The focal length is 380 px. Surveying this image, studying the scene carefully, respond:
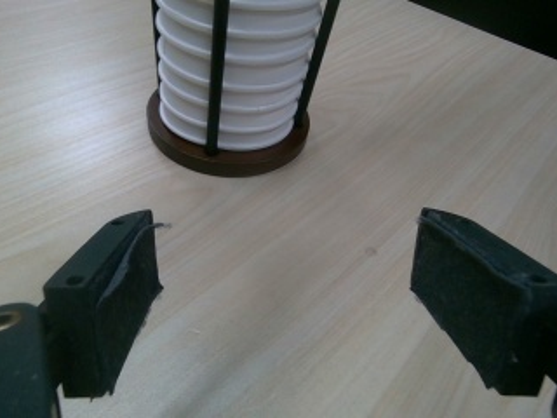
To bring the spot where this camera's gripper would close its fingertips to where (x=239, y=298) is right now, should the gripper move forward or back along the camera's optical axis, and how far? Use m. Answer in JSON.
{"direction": "forward", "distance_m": 0.057}

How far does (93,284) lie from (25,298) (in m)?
0.118

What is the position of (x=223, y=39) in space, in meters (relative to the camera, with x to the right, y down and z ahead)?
(-0.025, -0.075, 0.166)

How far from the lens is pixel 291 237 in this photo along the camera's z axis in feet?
0.657

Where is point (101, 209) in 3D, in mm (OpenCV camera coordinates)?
(-92, 0, 190)

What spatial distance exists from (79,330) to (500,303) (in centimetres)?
7.7

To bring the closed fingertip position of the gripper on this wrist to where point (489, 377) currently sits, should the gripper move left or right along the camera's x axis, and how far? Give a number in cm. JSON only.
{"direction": "right", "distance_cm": 4.1}

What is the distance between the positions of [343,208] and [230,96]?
89mm

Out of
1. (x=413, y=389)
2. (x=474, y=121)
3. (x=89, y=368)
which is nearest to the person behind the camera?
(x=89, y=368)

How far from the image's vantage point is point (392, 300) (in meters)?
0.186

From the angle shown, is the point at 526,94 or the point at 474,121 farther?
the point at 526,94

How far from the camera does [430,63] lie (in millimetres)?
378

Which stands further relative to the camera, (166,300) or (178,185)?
(178,185)

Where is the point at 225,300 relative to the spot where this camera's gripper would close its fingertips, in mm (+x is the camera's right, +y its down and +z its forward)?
(-25, 34, 55)

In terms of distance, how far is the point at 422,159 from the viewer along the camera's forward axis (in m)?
0.268

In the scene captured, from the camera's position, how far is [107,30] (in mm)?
322

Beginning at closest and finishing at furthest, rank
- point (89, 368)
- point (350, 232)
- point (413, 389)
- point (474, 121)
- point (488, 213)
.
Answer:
point (89, 368) < point (413, 389) < point (350, 232) < point (488, 213) < point (474, 121)

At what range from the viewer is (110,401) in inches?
5.24

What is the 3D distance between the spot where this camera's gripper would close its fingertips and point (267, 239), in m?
0.084

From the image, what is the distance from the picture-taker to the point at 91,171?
207 millimetres

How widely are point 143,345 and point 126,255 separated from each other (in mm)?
86

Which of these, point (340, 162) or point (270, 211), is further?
point (340, 162)

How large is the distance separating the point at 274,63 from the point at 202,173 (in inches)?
2.92

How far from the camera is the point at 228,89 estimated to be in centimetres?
18.8

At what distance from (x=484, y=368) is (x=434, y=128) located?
25.2 cm

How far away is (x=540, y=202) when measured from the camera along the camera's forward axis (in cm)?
25.7

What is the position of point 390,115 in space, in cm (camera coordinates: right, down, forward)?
(8.6, -7.2, 30.0)
